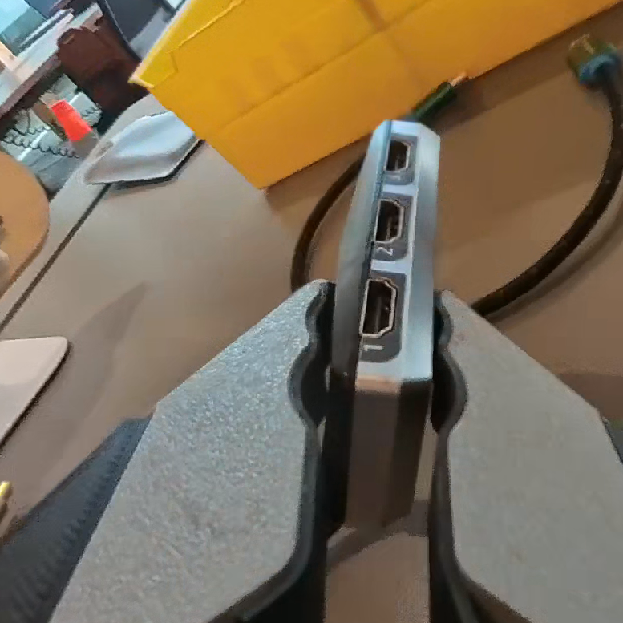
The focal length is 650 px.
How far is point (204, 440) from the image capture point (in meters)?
0.092

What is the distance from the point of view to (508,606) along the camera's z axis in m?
0.064

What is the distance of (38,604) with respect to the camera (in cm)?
7.0

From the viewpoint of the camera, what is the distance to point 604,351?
192 millimetres

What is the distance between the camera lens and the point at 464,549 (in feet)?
0.235

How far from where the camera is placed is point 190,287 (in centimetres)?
42.3

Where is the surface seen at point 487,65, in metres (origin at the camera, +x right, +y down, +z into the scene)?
(0.101, -0.135, 0.364)

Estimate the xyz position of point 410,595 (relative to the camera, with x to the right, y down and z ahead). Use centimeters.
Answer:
(2.9, 8.3, 17.9)

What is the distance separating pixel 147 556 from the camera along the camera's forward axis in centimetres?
7.5

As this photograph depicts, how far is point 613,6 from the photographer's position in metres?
0.329

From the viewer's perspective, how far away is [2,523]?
1.194 feet
